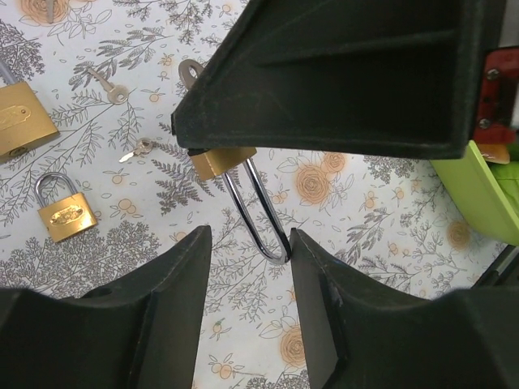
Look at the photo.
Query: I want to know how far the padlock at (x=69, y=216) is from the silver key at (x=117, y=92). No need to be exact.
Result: Around 12 centimetres.
